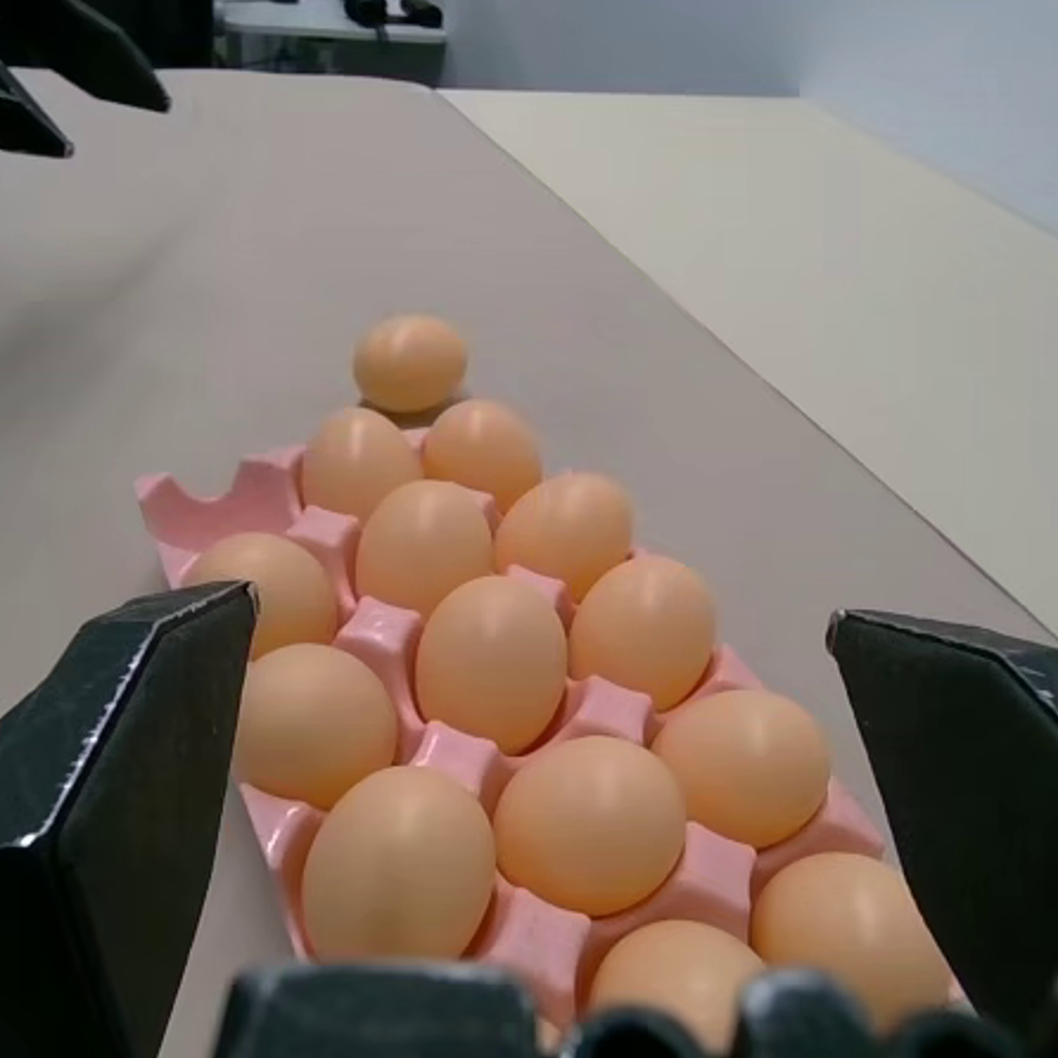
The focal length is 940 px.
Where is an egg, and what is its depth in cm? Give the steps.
Location: (594, 810)
Edge pixels: (510, 782), (674, 864)
Size in the image = √((674 − 510)² + (864 − 782)²) = 183 px
Actual size ≈ 3.9 cm
Distance from the camera = focal length × actual size / size in the image = 940 × 3.9 / 183 = 20.0 cm
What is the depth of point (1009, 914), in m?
0.07
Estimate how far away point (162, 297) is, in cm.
43.3
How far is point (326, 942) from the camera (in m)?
0.18
